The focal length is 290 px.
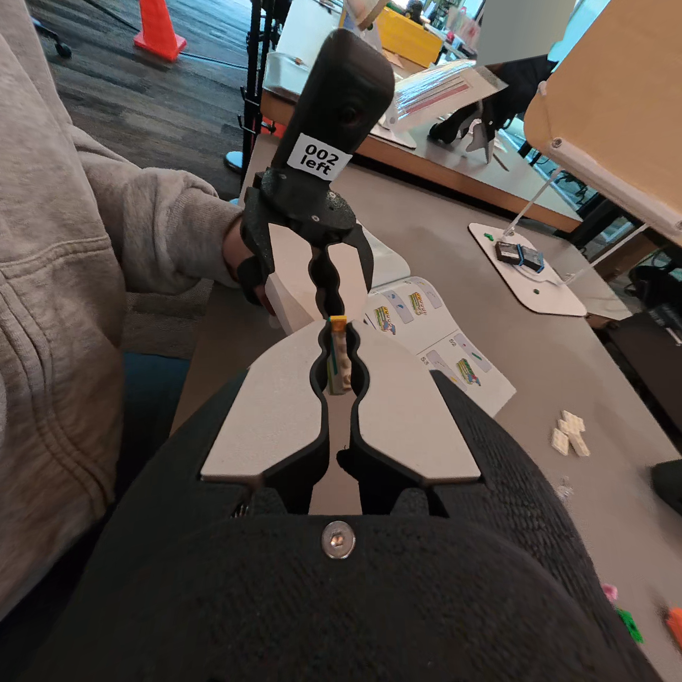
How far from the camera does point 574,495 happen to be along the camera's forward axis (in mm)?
273

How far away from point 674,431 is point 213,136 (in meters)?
2.445

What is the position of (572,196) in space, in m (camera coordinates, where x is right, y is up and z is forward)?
(2.813, 1.757, 3.473)

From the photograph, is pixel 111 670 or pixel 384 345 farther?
pixel 384 345

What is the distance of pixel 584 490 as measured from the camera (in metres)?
0.281

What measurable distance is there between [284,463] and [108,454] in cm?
25.3

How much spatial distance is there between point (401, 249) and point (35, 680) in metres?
0.446

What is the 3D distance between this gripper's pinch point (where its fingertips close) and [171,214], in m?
0.197

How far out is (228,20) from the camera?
3510 mm

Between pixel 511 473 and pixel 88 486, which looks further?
pixel 88 486

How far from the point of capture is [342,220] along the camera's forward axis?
0.687ft

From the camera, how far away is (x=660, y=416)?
0.467 metres

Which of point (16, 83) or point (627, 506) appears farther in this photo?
point (627, 506)

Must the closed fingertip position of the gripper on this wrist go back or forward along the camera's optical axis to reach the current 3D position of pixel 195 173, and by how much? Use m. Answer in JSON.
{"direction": "forward", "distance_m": 1.422}

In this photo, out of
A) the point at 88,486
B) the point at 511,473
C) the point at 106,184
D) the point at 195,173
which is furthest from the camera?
the point at 195,173

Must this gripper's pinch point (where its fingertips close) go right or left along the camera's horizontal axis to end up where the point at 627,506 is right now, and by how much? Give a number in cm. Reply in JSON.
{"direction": "right", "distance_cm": 28.9}

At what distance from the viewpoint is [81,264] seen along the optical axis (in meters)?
0.194

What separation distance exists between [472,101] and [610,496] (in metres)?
0.637

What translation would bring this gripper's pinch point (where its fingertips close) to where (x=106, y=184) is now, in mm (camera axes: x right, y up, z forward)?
(-194, 122, 93)

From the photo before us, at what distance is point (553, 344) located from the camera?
41.4 centimetres

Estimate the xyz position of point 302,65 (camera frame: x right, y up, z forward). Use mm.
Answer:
(-75, 538, 559)

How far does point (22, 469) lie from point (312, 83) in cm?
28.7

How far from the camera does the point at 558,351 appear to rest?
16.12 inches

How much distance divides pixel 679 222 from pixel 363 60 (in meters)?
0.465

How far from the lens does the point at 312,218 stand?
19.4cm

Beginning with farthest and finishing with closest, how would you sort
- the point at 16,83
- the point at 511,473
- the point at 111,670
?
1. the point at 16,83
2. the point at 511,473
3. the point at 111,670

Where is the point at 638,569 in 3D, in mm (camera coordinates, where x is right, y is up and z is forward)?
(260, -199, 250)
